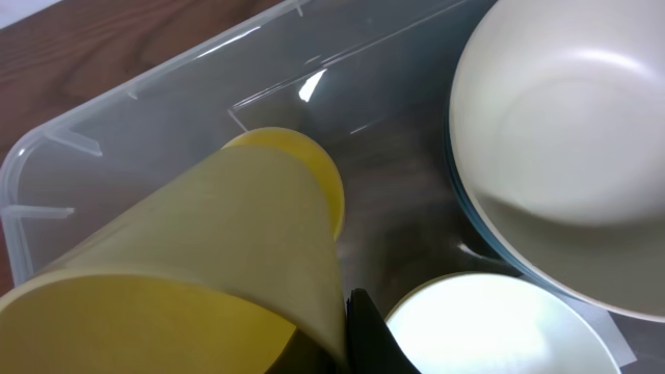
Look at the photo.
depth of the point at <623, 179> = 7.8 inches
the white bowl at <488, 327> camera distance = 8.1 inches
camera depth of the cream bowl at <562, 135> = 8.3 inches
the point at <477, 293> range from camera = 7.5 inches
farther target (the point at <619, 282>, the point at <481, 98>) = the point at <481, 98>
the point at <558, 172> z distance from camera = 8.2 inches
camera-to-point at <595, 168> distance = 8.0 inches
